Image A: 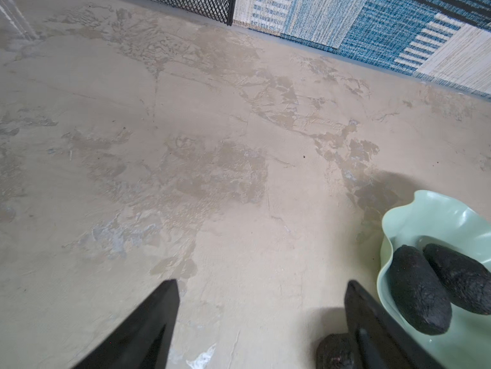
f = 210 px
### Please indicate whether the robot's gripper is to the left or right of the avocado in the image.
Left.

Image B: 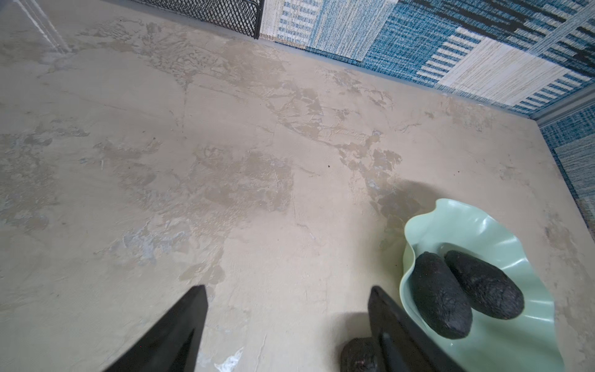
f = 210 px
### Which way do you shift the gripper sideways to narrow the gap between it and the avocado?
Right.

